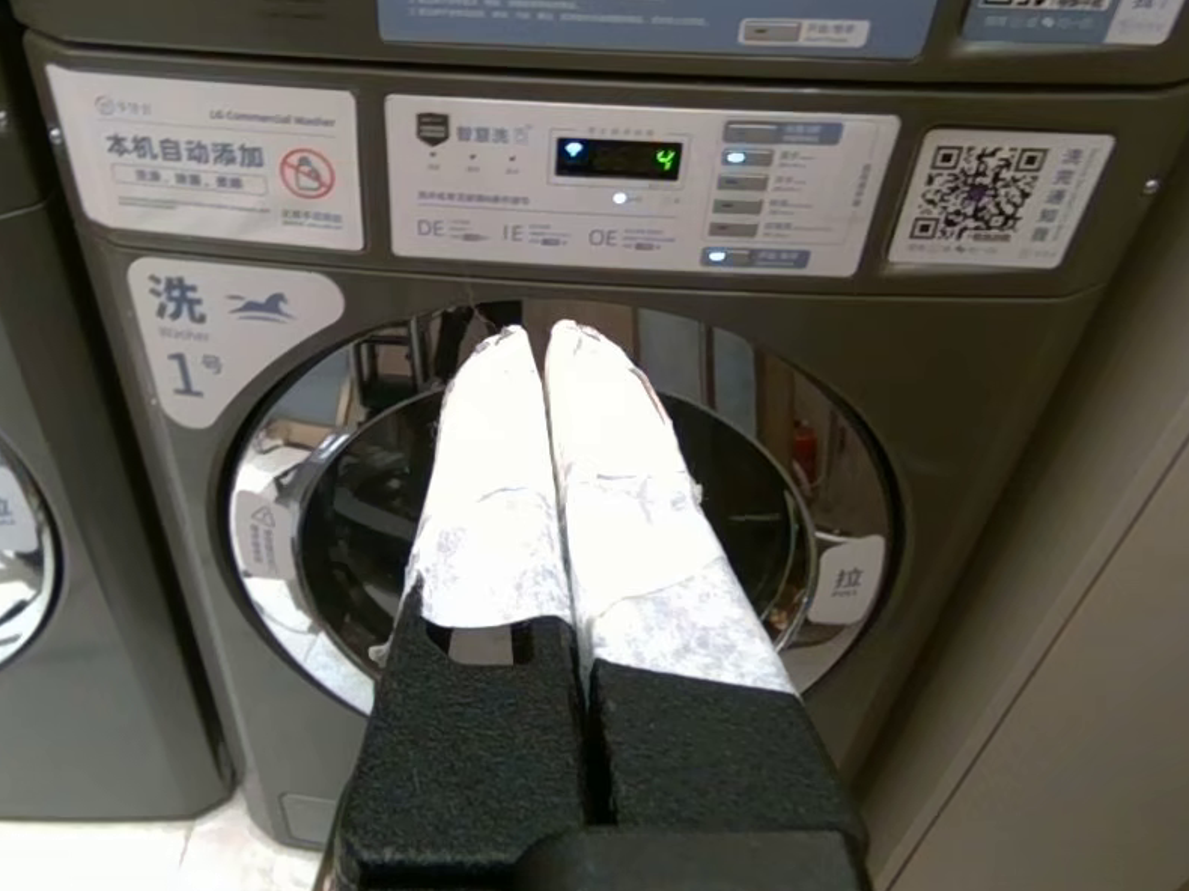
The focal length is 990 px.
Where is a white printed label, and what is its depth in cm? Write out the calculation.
Position in the image: (205, 158)
Opposite edges: (66, 147), (359, 171)
Span in the image = √((359 − 66)² + (171 − 147)²) = 294 px
True span ≈ 18.5 cm
Depth = focal length × true span ÷ span in the image = 990 × 18.5 ÷ 294 = 62.3 cm
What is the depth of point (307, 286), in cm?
63.9
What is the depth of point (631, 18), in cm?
50.0
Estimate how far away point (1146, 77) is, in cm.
50.9
